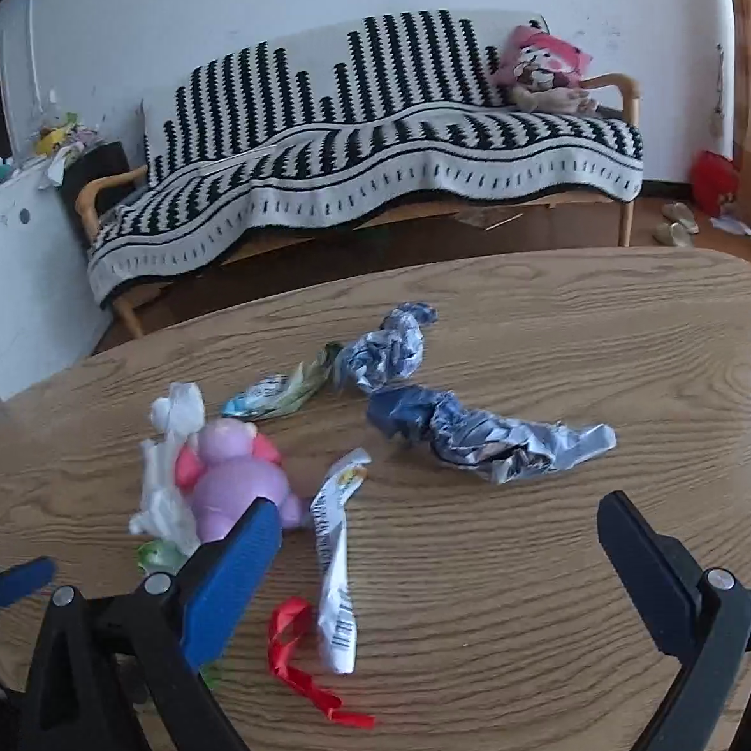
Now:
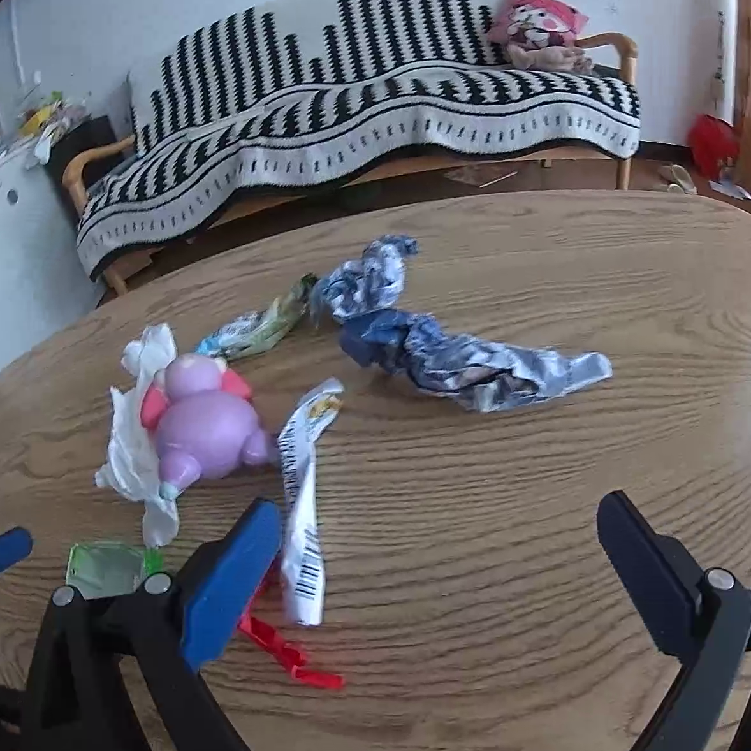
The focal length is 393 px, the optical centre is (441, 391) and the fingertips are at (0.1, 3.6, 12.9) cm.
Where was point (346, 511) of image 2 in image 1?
[375, 571]
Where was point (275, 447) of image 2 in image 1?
[308, 512]
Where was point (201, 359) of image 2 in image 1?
[233, 425]
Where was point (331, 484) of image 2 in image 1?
[360, 547]
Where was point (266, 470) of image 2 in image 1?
[298, 531]
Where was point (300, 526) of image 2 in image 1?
[334, 587]
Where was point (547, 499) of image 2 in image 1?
[558, 560]
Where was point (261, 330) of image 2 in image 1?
[286, 394]
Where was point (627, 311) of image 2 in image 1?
[633, 378]
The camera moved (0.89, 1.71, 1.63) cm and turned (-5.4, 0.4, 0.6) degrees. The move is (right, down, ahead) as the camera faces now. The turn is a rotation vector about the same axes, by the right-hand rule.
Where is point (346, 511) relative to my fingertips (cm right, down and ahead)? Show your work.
In image 1: (375, 571)
Lens distortion: large, but it mostly cancels out here
Without the rotation = (375, 571) rotated by (5.4, -0.4, -0.6) degrees = (376, 529)
Parallax in x = 376 - 346 = 30 px
Pixels from centre = 376 - 441 = -65 px
Depth = (focal length · move right - pixels from centre · move ahead) / parallax = (393 · 0.89 - (-65) · 1.63) / 30 = (349.77 - (-105.95)) / 30 = 455.72 / 30 = 15.2 cm
Right of the camera ≈ -3.9 cm
Down from the camera ≈ 4.9 cm
From the fingertips = (right, down, depth) - fingertips = (-3.9, 4.9, 15.2) - (0.1, 3.6, 12.9) = (-4.0, 1.3, 2.3) cm
Between the fingers? no
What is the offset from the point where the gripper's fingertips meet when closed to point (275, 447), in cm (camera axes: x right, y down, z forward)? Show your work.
In image 1: (308, 512)
Lens distortion: small
Without the rotation = (308, 512) rotated by (5.4, -0.4, -0.6) degrees = (309, 474)
Parallax in x = 309 - 275 = 34 px
Pixels from centre = 309 - 441 = -132 px
Depth = (focal length · move right - pixels from centre · move ahead) / parallax = (393 · 0.89 - (-132) · 1.63) / 34 = (349.77 - (-215.16)) / 34 = 564.93 / 34 = 16.6 cm
Right of the camera ≈ -7.5 cm
Down from the camera ≈ 2.6 cm
From the fingertips = (right, down, depth) - fingertips = (-7.5, 2.6, 16.6) - (0.1, 3.6, 12.9) = (-7.6, -1.0, 3.7) cm
Between the fingers? no
